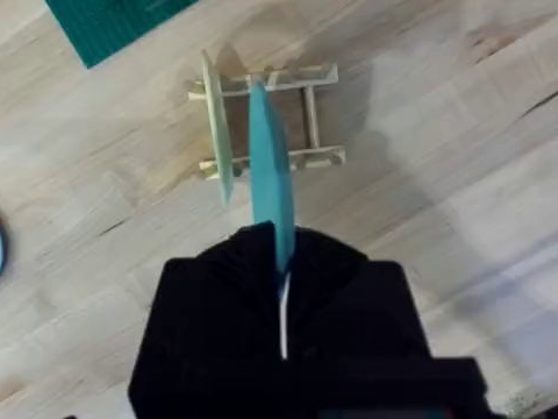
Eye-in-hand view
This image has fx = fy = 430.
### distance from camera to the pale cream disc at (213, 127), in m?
0.257 metres or so.

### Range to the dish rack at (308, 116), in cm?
Approximately 36.6 centimetres.

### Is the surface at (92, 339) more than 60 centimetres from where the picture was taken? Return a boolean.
false

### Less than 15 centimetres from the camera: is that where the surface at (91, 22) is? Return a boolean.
false

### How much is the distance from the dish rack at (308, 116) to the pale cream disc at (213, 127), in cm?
The distance is about 13.1 centimetres.

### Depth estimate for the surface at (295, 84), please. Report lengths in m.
The surface at (295, 84) sits about 0.351 metres away.

